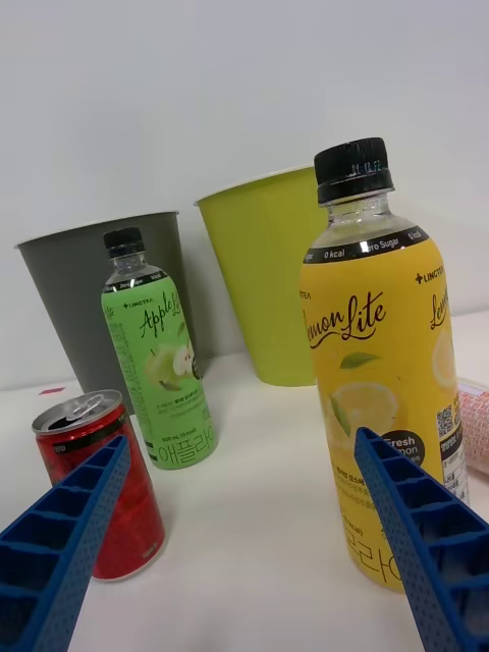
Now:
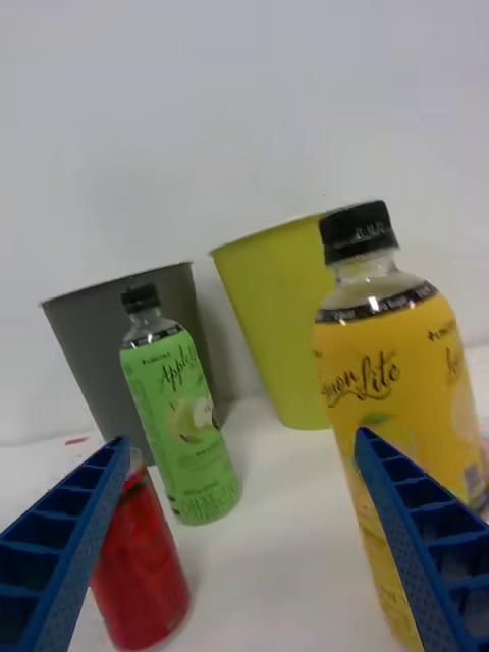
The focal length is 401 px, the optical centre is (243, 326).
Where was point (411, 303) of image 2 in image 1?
[402, 244]
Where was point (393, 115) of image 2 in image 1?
[394, 70]
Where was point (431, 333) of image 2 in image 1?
[419, 276]
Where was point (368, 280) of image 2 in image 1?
[360, 222]
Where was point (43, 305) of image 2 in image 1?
[19, 246]
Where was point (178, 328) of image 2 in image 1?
[162, 274]
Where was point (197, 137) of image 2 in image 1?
[188, 78]
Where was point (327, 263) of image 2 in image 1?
[320, 202]
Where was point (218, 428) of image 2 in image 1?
[198, 377]
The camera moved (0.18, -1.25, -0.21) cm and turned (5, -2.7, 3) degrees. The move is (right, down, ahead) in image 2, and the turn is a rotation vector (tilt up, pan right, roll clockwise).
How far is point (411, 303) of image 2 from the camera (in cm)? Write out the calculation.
Match in image 1: (402, 244)
Lens distortion: small
Corrected for the turn = (402, 244) rotated by (-5, 2.7, -3) degrees = (418, 270)
Shift in y = 270 - 303 = -33 px
Pixels from centre = 270 - 326 = -56 px
Depth = (focal length * move down - pixels from centre * move ahead) / shift = (401 * (-1.25) - (-56) * (-0.21)) / (-33) = (-501.25 - 11.76) / (-33) = -513.01 / (-33) = 15.5 cm
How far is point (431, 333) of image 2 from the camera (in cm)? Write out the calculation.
Match in image 1: (419, 276)
Lens distortion: small
Corrected for the turn = (419, 276) rotated by (-5, 2.7, -3) degrees = (438, 301)
Shift in y = 301 - 333 = -32 px
Pixels from centre = 301 - 326 = -25 px
Depth = (focal length * move down - pixels from centre * move ahead) / shift = (401 * (-1.25) - (-25) * (-0.21)) / (-32) = (-501.25 - 5.25) / (-32) = -506.5 / (-32) = 15.8 cm
